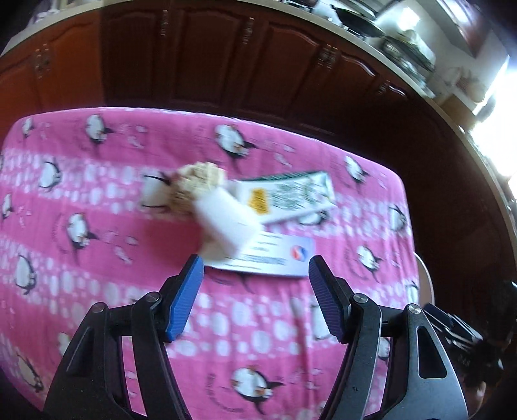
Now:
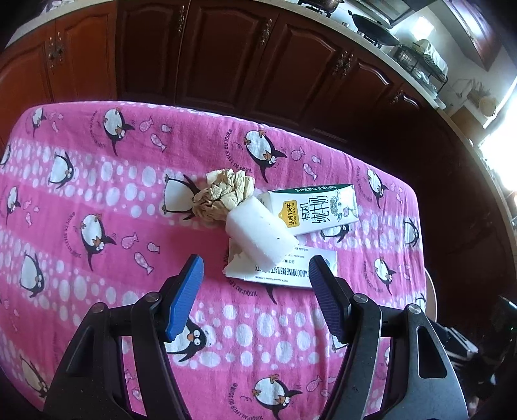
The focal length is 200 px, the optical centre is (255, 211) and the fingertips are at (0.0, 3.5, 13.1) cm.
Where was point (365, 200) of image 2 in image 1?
[344, 187]
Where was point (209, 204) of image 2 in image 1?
[181, 197]
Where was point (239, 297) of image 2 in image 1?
[212, 285]
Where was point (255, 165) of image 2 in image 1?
[227, 158]
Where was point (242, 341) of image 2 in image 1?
[217, 330]
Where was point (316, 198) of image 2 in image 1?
[287, 186]
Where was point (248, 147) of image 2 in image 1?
[219, 141]
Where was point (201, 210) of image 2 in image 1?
[174, 203]
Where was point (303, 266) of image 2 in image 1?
[278, 254]
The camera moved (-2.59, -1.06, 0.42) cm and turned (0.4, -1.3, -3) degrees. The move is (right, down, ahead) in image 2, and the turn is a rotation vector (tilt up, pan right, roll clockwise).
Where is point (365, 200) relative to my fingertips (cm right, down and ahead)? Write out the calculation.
In image 1: (344, 187)
Lens distortion: too large to triangulate
Depth by eye ≈ 27.3 cm
Right of the camera ≈ 16.8 cm
Down from the camera ≈ -1.6 cm
Offset = (right, down, depth) - fingertips = (16.8, -1.6, 27.3) - (0.0, 3.5, 13.1) = (16.8, -5.1, 14.2) cm
Between the fingers? no
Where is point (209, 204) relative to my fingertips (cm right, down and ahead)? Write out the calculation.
In image 1: (181, 197)
Lens distortion: too large to triangulate
Depth by eye ≈ 19.1 cm
Right of the camera = (x - centre x) × depth / focal length = (209 - 255) × 19.1 / 200 = -4.4 cm
Down from the camera = (y - centre y) × depth / focal length = (204 - 211) × 19.1 / 200 = -0.7 cm
Offset = (right, down, depth) - fingertips = (-4.4, -0.7, 19.1) - (0.0, 3.5, 13.1) = (-4.4, -4.2, 6.0) cm
Between the fingers? no
